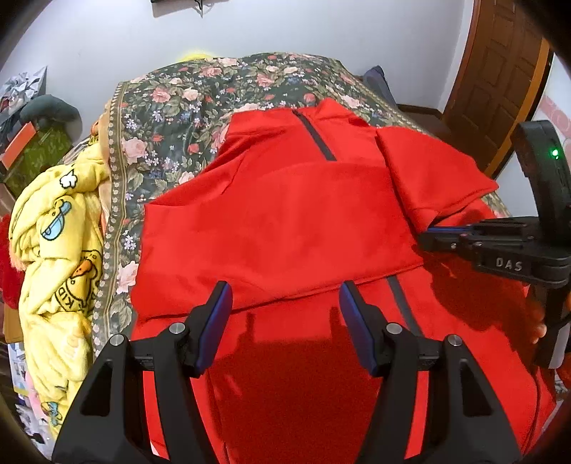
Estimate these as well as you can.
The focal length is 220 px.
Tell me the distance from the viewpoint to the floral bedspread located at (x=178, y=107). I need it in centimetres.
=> ~37 centimeters.
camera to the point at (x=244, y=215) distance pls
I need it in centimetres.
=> ~24 centimeters.
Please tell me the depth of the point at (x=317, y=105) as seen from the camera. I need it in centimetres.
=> ~34 centimeters.
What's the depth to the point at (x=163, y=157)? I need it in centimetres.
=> ~37 centimeters.
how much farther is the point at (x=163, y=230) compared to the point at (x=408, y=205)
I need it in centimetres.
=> ~8 centimeters.
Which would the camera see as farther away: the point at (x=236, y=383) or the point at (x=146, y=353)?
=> The point at (x=236, y=383).
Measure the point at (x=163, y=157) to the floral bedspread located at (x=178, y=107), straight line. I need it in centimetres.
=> ~12 centimeters.
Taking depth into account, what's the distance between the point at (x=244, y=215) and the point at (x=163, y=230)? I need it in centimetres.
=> ~14 centimeters.
